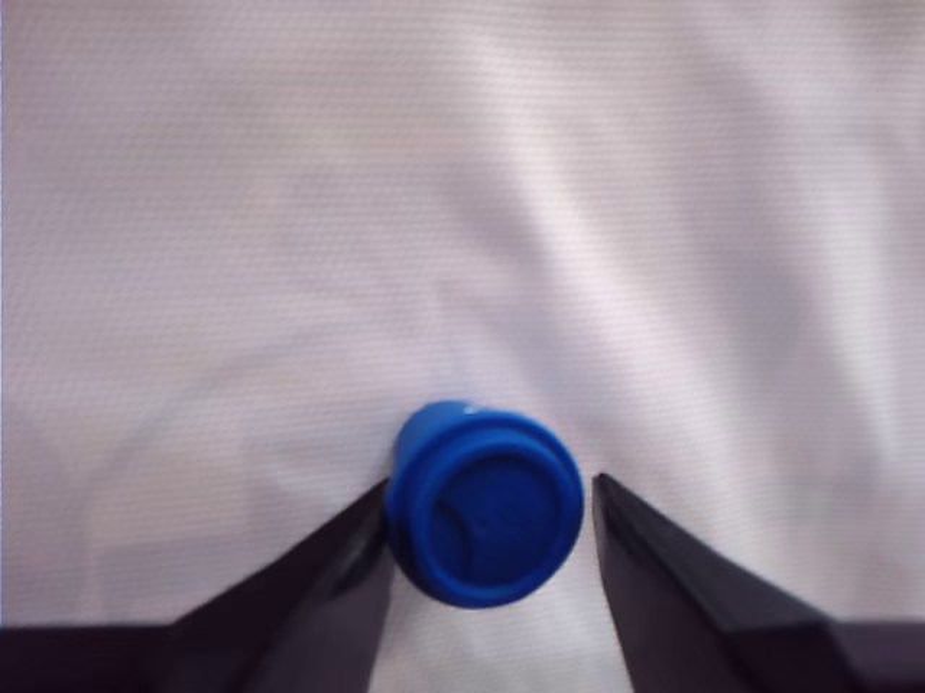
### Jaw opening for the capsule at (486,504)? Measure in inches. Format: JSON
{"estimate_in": 1.4}

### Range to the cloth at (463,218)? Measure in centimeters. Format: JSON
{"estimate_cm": 14.8}

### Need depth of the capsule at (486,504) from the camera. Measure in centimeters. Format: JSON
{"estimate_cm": 11.0}

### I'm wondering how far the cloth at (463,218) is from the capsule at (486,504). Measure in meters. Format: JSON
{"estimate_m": 0.067}

